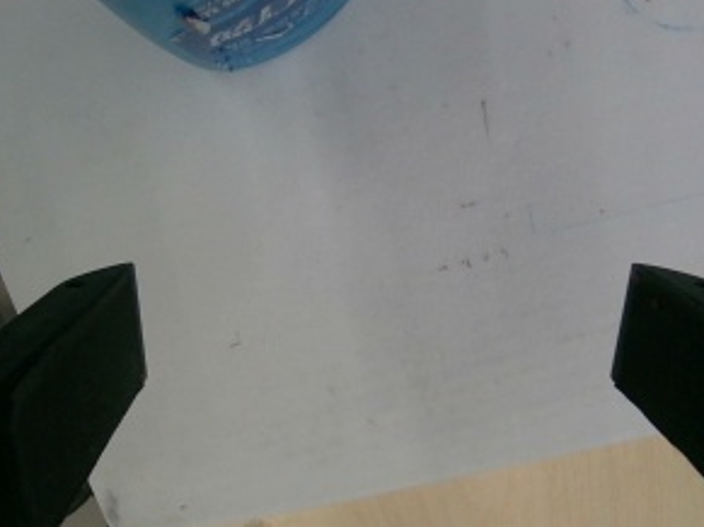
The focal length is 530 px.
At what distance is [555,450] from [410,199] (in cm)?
15.6

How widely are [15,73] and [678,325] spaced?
0.257 metres

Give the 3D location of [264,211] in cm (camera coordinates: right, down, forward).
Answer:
(-4.0, -2.4, 24.2)

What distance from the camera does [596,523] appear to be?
29.7 centimetres

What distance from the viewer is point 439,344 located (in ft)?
0.864

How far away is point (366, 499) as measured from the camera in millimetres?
287

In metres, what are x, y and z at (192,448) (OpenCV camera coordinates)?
(-0.084, 0.097, 0.274)

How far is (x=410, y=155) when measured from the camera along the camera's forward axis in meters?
0.238

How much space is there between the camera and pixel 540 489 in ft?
0.950

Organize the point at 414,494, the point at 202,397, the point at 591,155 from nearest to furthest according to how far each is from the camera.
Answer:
the point at 591,155, the point at 202,397, the point at 414,494

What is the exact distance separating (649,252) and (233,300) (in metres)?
0.200

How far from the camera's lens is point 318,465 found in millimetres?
279

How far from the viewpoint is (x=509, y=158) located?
0.240m

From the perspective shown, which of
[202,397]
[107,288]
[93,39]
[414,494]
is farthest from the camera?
[414,494]

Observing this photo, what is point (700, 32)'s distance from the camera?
22.9 cm

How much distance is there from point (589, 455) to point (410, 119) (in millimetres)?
200

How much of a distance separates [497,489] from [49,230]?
0.866ft

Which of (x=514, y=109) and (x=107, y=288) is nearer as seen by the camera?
(x=107, y=288)

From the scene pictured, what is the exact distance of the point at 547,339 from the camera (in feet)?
0.869

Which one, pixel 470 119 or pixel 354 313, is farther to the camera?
pixel 354 313

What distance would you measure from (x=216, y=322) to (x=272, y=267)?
4.0 centimetres

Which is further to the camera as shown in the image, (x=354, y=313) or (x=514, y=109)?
(x=354, y=313)

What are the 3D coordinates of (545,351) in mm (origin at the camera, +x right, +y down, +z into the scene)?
(96, 44, 267)
